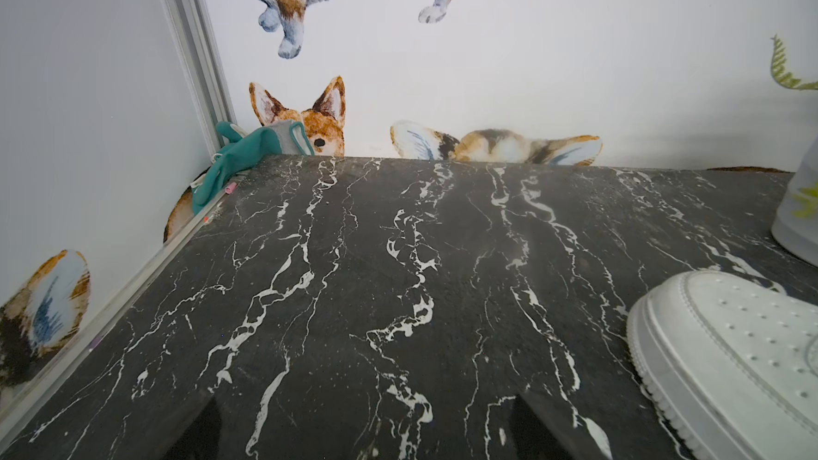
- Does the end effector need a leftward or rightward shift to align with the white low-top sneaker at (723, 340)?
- Right
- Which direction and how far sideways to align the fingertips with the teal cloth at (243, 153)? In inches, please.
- Left: 6.8 in
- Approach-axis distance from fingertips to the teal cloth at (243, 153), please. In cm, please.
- 37.4 cm
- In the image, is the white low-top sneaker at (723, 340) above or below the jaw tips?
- Above
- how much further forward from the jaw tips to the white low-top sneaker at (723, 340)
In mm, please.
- 68 mm
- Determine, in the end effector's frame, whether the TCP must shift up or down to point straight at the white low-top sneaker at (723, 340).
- Down
